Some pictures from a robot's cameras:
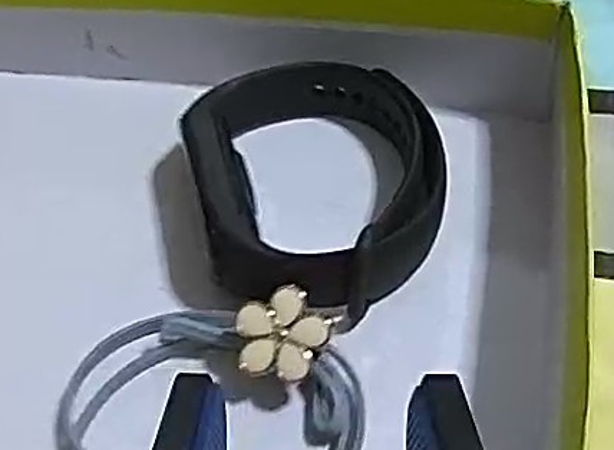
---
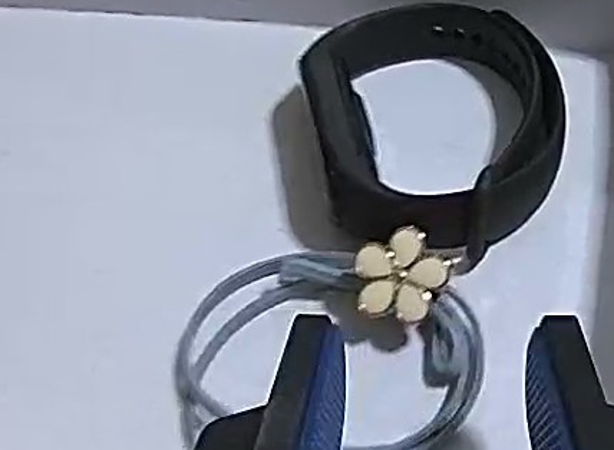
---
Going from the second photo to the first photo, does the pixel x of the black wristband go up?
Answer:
no
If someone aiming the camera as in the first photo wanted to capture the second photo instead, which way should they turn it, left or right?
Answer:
left
